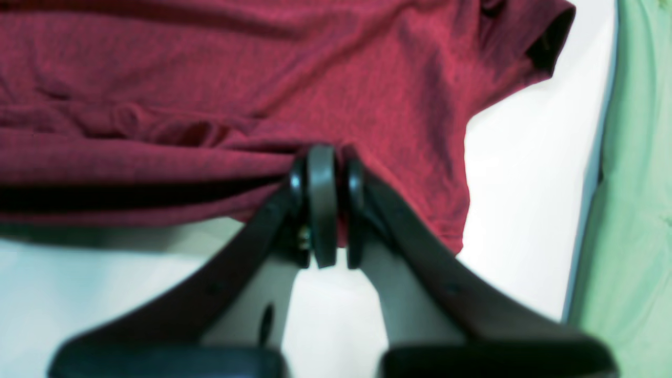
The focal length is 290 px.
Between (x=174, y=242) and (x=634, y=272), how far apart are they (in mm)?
389

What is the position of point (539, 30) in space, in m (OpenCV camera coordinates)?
(0.136, -0.107, 0.191)

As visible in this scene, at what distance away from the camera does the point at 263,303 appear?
6.9 cm

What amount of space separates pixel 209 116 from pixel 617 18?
367mm

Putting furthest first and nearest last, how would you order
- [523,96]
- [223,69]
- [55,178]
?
1. [523,96]
2. [223,69]
3. [55,178]

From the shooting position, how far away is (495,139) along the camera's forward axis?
0.221 m

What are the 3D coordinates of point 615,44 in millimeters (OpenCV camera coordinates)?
(257, -134, 260)

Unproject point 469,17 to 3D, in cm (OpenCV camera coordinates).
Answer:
(9.5, -12.3, 20.6)

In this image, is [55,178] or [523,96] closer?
[55,178]

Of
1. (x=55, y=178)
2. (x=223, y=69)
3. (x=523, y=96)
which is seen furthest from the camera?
(x=523, y=96)

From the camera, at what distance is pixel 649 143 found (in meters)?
0.267

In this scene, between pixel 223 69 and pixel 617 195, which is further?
pixel 617 195

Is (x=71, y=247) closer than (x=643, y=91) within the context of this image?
Yes

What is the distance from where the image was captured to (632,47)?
0.262 meters

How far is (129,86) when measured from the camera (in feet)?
0.514

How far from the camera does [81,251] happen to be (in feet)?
0.482

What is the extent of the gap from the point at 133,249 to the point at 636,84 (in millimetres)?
421

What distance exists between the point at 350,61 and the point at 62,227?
0.610ft

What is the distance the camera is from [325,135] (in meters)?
0.183

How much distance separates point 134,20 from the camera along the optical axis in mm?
156

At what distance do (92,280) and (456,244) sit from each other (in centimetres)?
21.7

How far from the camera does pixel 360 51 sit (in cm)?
19.3
